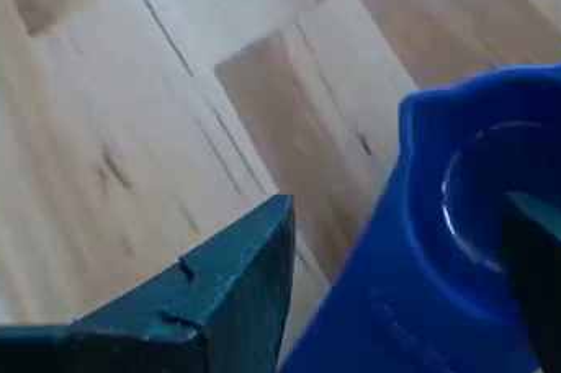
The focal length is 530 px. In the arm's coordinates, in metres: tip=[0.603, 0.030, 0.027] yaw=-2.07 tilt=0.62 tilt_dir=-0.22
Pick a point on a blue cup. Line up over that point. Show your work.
Blue cup: pixel (412, 346)
Where the gripper would land: (405, 215)
Gap right in the image ≈ 0.001 m
Gap up in the image ≈ -0.025 m
Image right, in the arm's axes = (cos(yaw), sin(yaw)) = (cos(-2.07), sin(-2.07)) = (-0.479, -0.878)
Image up, in the arm's axes = (-sin(yaw), cos(yaw)) = (0.878, -0.479)
Move = gap right * image right + gap up * image up = 0.001 * (-0.479, -0.878) + (-0.025) * (0.878, -0.479) = (-0.022, 0.011) m
Goal = tip + move = (0.603, 0.030) + (-0.022, 0.011) = (0.581, 0.041) m
Length of the move = sqrt((-0.022)^2 + 0.011^2) = 0.025 m
Lined up already (within 0.02 m)? 0.025 >= 0.02, so no
